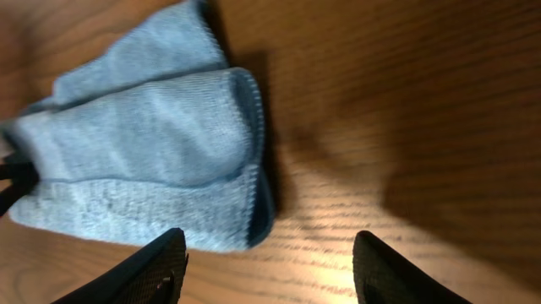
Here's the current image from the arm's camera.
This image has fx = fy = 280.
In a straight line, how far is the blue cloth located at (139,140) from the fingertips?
Around 4.3 in
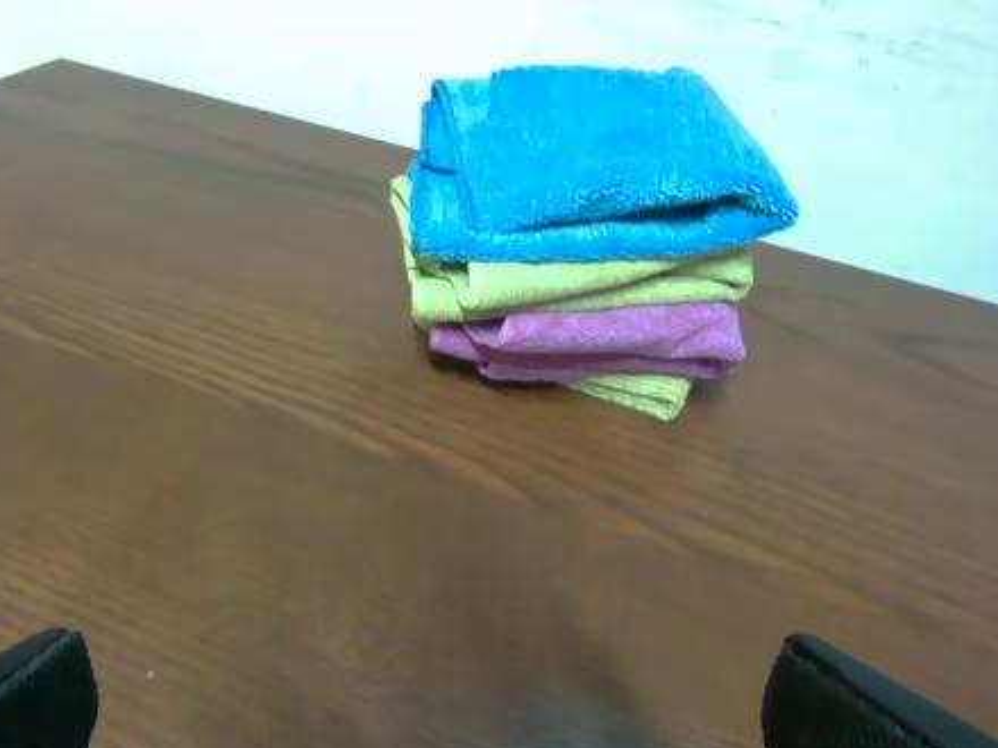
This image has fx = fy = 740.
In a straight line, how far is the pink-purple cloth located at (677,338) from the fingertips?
Around 11.3 in
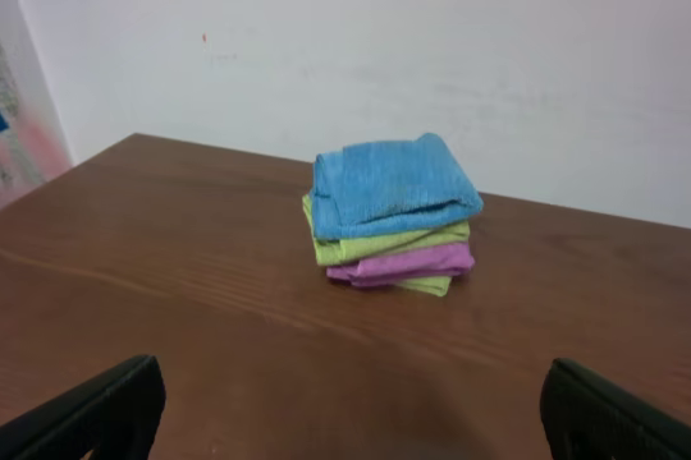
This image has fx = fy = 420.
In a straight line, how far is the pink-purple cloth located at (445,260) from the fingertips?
Around 13.9 in
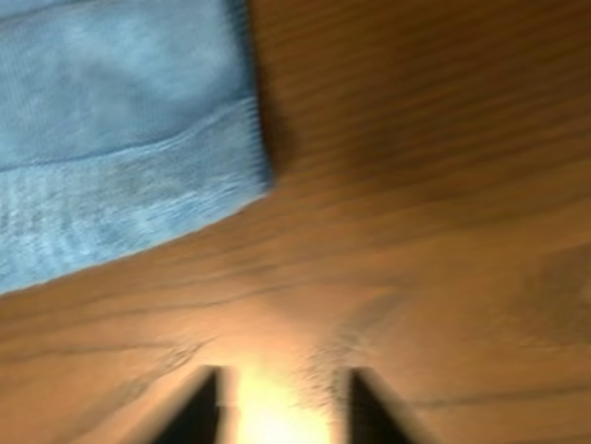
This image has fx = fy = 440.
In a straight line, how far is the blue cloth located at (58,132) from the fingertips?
Around 5.4 in
